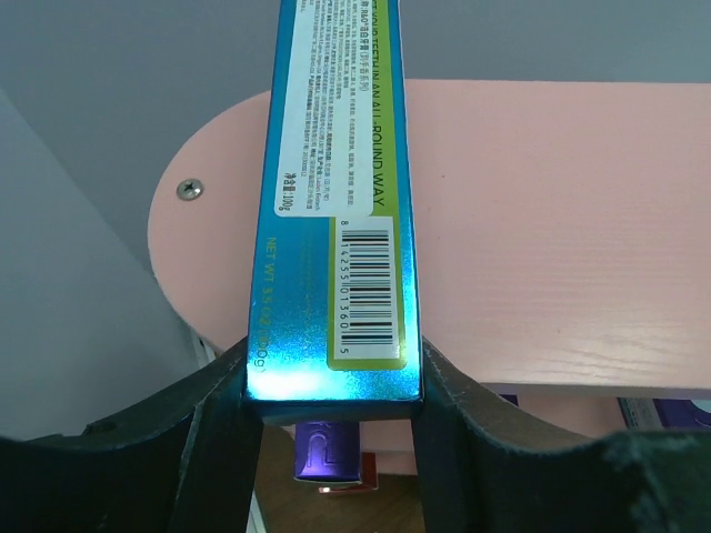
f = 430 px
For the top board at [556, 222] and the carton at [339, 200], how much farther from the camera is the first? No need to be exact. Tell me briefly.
Something like 0.07 m.
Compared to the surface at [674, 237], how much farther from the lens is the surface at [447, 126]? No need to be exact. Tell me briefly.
Looks like 0.04 m.
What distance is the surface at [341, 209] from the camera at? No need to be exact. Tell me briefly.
Somewhere near 0.13 m.
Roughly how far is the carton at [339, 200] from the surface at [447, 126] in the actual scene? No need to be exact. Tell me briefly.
0.12 m
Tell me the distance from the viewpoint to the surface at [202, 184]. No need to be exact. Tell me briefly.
0.22 m.
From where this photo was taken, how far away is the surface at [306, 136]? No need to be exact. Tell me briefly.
0.14 m.
